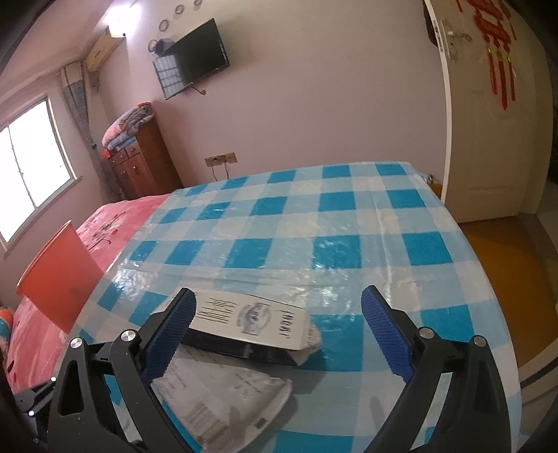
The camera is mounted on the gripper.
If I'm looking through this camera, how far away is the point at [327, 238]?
26.9 cm

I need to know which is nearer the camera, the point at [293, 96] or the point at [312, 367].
The point at [312, 367]

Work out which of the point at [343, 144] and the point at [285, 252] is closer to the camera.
The point at [285, 252]

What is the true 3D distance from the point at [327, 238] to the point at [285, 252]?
5.7 cm

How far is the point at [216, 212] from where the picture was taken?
38.8 cm

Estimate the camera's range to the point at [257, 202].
38.0 cm

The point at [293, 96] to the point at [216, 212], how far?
118.2 cm

